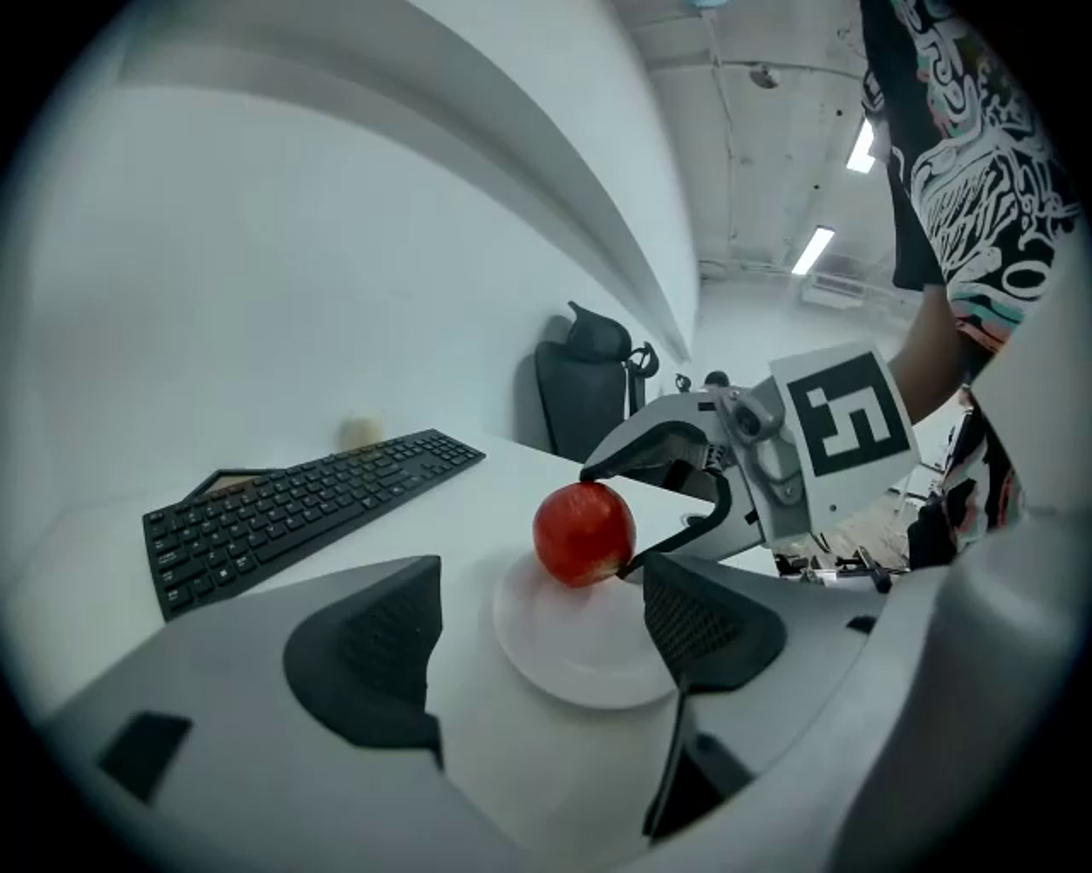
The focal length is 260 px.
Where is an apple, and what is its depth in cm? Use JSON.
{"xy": [580, 534], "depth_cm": 15.8}
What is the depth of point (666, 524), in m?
0.317
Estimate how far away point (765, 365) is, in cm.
333.1
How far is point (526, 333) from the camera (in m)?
0.710
